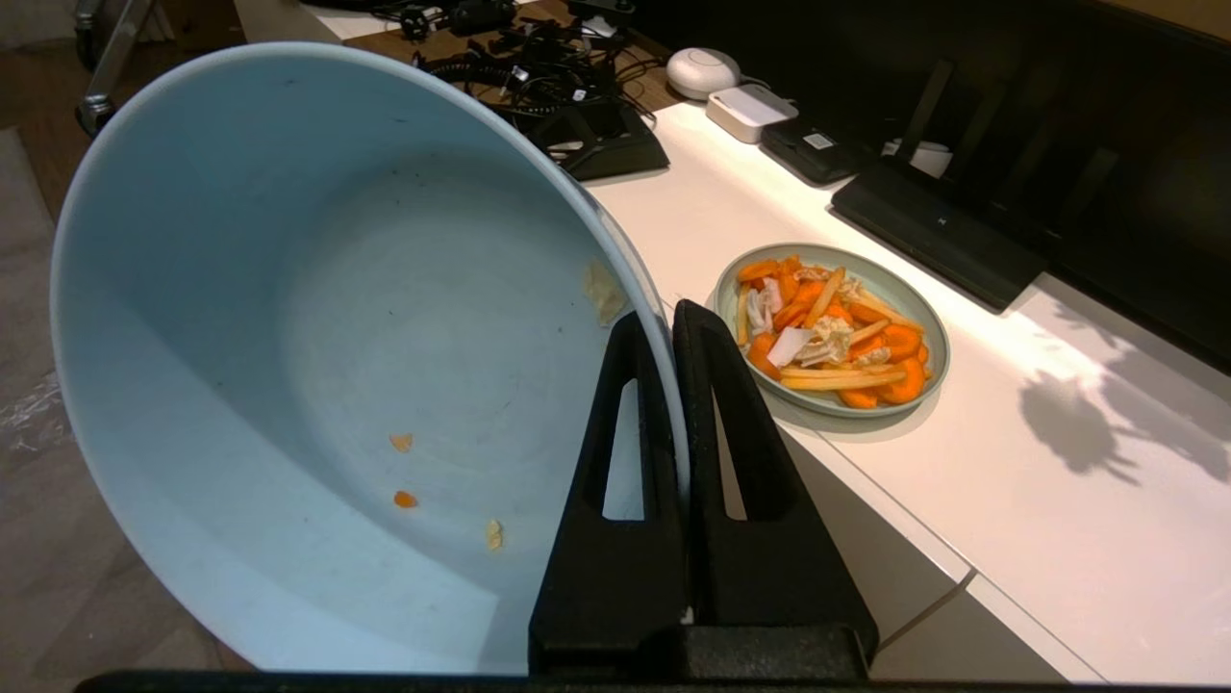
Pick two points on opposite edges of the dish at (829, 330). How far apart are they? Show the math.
Actual size ≈ 20.0 cm
Opposite edges: (717, 285), (943, 376)
Size in pixels = √((943 - 717)² + (376 - 285)²) = 244 px
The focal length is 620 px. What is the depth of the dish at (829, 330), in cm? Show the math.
Depth = focal length × actual size / size in pixels = 620 × 20.0 / 244 = 50.8 cm
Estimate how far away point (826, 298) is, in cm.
51.8
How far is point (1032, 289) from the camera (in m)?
0.623
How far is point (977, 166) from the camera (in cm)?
65.9
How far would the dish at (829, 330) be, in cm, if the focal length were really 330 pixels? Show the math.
Depth = focal length × actual size / size in pixels = 330 × 20.0 / 244 = 27.0 cm
